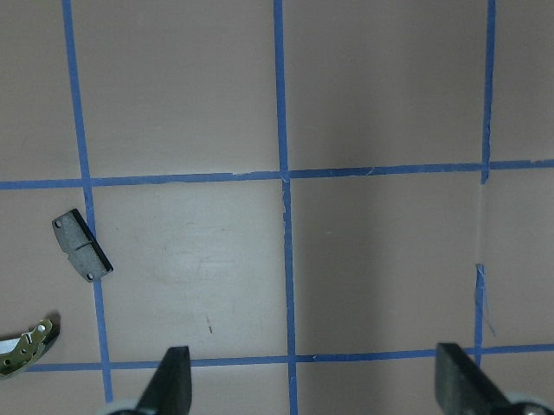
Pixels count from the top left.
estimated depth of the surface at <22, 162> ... 480 millimeters
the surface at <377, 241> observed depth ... 496 millimeters
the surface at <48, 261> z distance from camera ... 498 millimeters
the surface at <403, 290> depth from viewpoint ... 506 millimeters
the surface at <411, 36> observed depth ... 461 millimeters
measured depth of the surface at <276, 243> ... 496 millimeters
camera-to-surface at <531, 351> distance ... 519 millimeters
